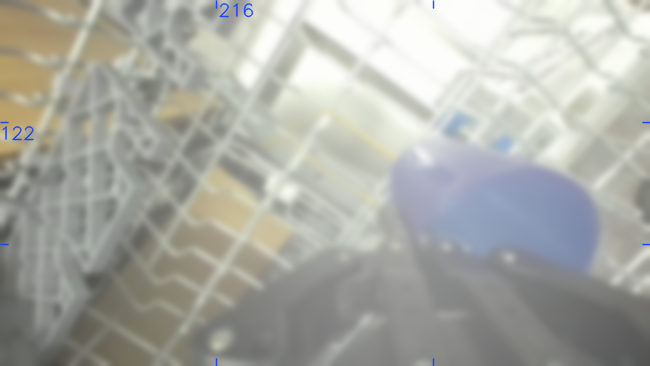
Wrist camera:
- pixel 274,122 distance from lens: 36.2 centimeters.
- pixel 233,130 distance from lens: 31.2 centimeters.
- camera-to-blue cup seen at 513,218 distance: 13.1 centimeters.
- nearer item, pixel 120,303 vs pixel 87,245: Pixel 87,245.
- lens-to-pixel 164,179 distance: 35.2 centimeters.
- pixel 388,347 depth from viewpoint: 8.0 centimeters.
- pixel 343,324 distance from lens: 12.2 centimeters.
